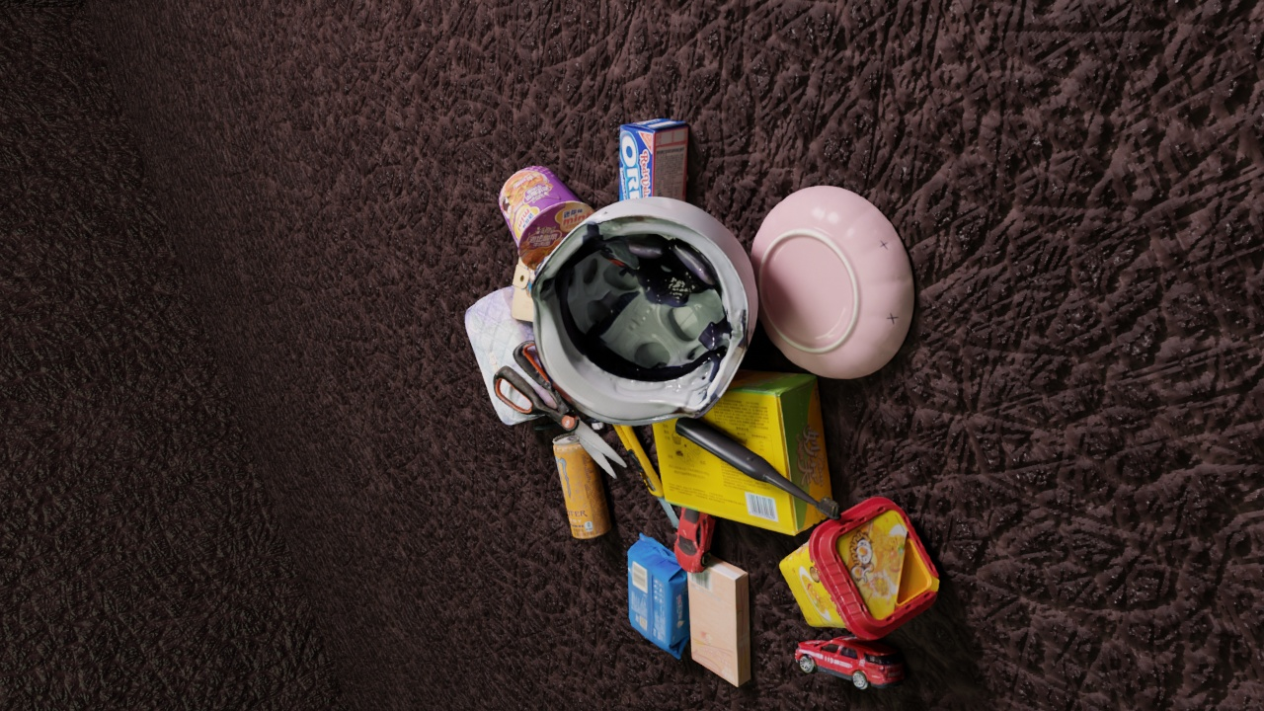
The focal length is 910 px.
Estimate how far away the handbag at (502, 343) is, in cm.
132.1
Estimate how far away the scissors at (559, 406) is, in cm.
123.6
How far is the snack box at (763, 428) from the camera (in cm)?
100.6
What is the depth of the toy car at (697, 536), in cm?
112.2
